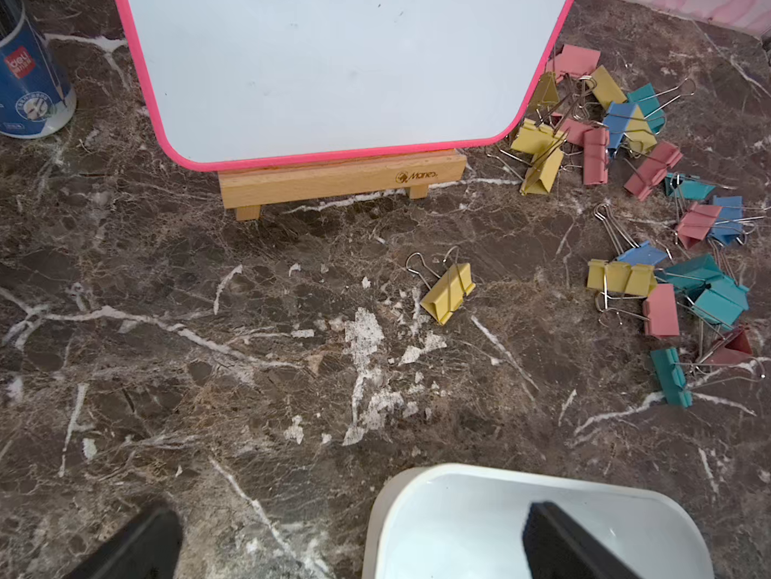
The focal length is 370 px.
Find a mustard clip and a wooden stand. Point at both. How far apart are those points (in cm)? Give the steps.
Mustard clip: at (445, 296), depth: about 31.0 cm
Wooden stand: at (252, 187), depth: about 24.8 cm
Difference in the image plane: about 16.1 cm
Depth difference = 31.0 - 24.8 = 6.2 cm
Distance = sqrt(difference in the image plane^2 + depth difference^2) = sqrt(16.1^2 + 6.2^2) = 17.3 cm
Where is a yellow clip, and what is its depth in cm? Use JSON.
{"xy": [609, 94], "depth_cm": 41.2}
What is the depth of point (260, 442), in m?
0.266
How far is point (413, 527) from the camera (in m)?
0.267
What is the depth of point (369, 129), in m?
0.265
